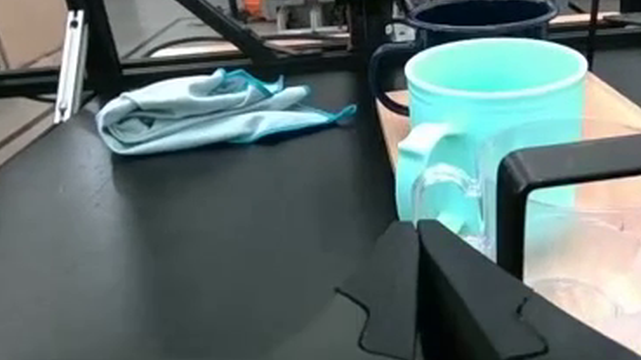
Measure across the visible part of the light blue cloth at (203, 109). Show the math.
Actual size ~ 20.6 cm
Endpoints: (97, 121), (304, 99)
Size in the image = sqrt((304 - 97)**2 + (121 - 99)**2) = 208 px
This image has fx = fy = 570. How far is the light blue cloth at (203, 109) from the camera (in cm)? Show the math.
Distance = focal length * actual size / size in the image = 570 * 20.6 / 208 = 56.5 cm
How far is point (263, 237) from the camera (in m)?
0.404
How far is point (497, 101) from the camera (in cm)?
24.0
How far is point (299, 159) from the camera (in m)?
0.508
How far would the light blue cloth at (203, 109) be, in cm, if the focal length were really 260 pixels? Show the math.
Distance = focal length * actual size / size in the image = 260 * 20.6 / 208 = 25.8 cm
